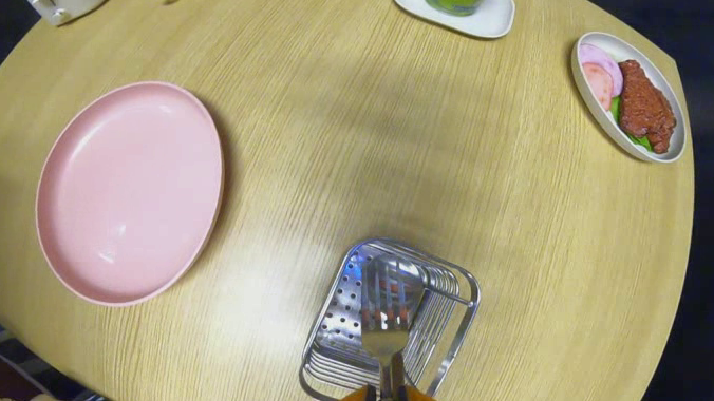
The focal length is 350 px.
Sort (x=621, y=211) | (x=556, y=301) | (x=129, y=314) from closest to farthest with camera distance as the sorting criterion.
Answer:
(x=129, y=314)
(x=556, y=301)
(x=621, y=211)

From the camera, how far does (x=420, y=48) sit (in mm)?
315

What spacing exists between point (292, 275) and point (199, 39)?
11.59 inches

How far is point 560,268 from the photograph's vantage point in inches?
10.79

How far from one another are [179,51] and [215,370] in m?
0.353

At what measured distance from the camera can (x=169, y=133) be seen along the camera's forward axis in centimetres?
27.0

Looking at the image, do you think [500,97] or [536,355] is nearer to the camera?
[536,355]

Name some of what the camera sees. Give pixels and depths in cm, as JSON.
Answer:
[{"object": "small white square coaster", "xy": [453, 18], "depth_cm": 32.0}, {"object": "round pale wooden table", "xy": [358, 120], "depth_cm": 29.3}, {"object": "round pink plate", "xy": [130, 191], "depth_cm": 26.1}, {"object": "perforated metal wall", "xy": [345, 310], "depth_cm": 24.4}]

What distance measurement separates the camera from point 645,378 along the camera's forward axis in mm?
245

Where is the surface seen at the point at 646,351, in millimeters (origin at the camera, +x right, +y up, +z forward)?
(333, -185, 254)

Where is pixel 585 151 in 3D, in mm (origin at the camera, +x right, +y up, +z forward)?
(236, 69, 306)

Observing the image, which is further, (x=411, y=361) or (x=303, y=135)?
(x=303, y=135)

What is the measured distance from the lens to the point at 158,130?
0.886ft

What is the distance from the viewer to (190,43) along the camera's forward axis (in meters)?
0.300

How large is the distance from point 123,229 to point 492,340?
0.340 m

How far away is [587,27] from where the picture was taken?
0.351m

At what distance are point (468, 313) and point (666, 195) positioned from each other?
12.75 inches

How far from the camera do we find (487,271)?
0.269 meters
